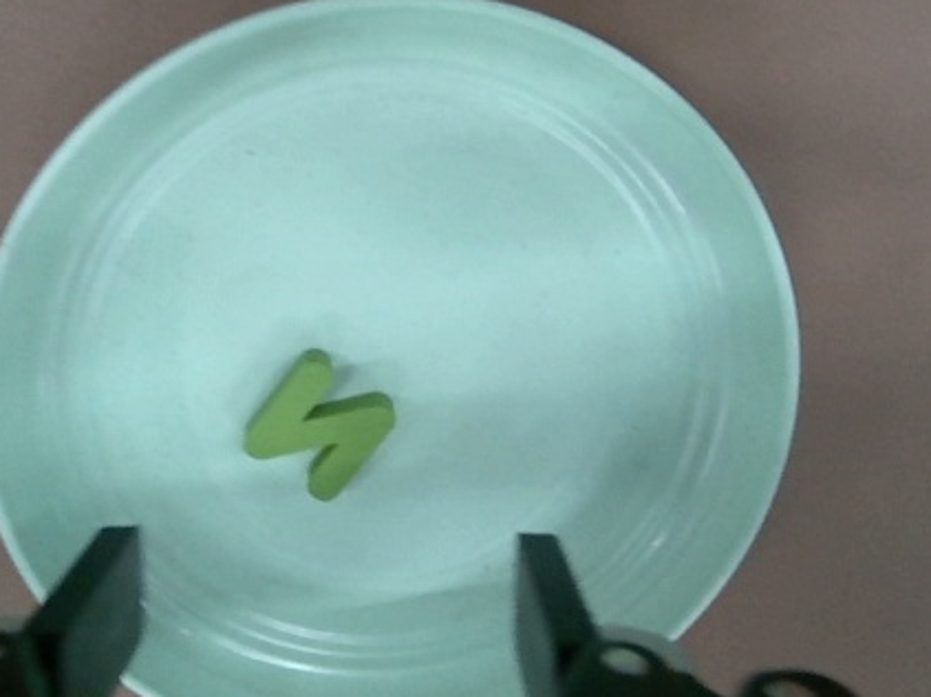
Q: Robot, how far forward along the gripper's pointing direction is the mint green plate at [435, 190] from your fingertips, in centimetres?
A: 5.4 centimetres ahead.
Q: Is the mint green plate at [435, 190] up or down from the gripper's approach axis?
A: Go up.
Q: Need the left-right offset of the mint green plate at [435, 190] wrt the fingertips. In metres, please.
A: My estimate is 0.023 metres to the right.
